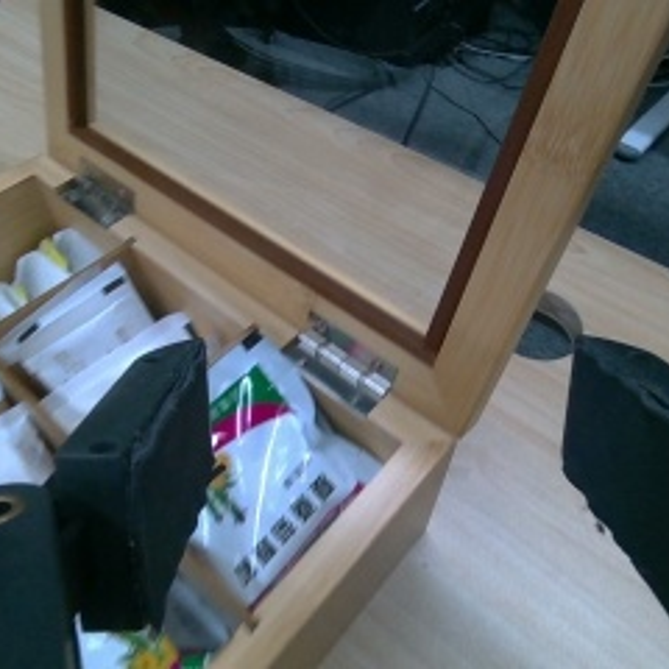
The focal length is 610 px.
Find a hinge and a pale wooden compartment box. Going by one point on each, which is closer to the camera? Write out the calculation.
Hinge: pixel (338, 360), depth: about 20.6 cm
Pale wooden compartment box: pixel (224, 263), depth: about 22.9 cm
Comparison: 20.6 < 22.9
Closer: hinge
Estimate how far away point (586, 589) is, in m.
0.232
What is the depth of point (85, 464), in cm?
6.7
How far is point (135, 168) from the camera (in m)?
0.248
